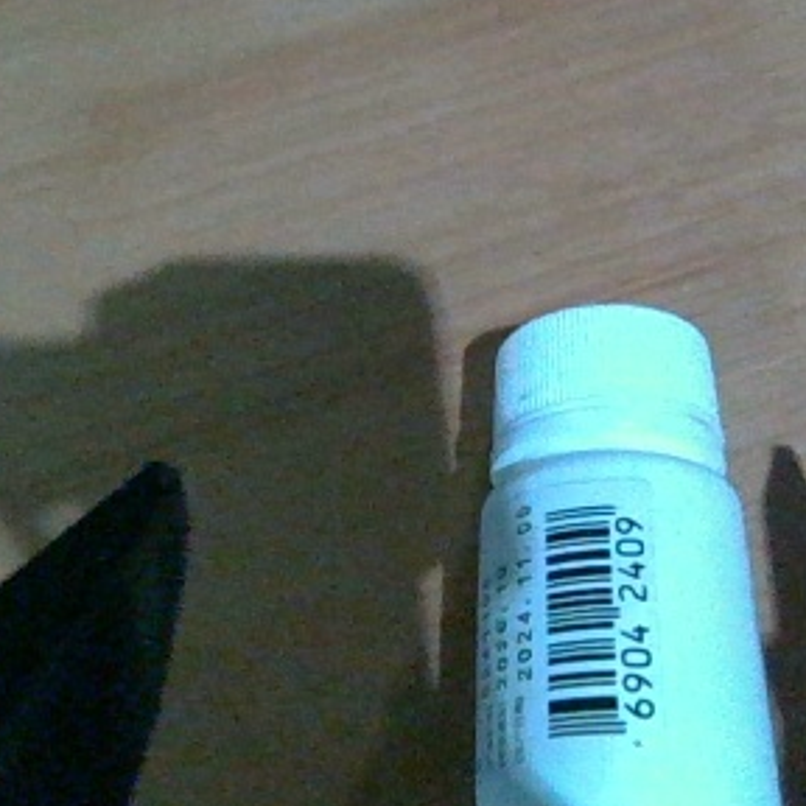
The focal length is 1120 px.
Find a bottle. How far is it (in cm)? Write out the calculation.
Location: (617, 594)
Edge pixels: (479, 591), (754, 591)
Size in the image = 754 − 479 = 275 px
Actual size ≈ 2.9 cm
Depth = focal length × actual size ÷ size in the image = 1120 × 2.9 ÷ 275 = 11.8 cm
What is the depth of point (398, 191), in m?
0.17
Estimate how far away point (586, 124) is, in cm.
17.8
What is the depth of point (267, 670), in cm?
13.3
